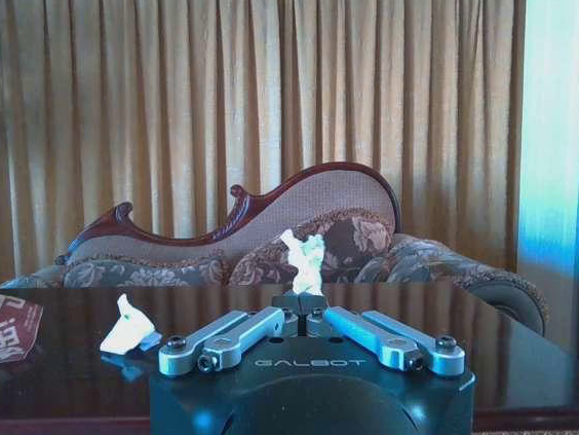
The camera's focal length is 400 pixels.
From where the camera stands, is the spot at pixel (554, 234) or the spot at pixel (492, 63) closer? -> The spot at pixel (554, 234)
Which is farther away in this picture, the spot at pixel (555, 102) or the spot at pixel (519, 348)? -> The spot at pixel (555, 102)
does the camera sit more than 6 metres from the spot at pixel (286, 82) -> Nope
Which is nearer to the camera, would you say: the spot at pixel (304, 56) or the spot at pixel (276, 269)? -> The spot at pixel (276, 269)
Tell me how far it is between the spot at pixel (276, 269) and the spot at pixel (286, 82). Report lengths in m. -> 1.30 metres
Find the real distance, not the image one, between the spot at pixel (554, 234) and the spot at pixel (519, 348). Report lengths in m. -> 1.71 metres
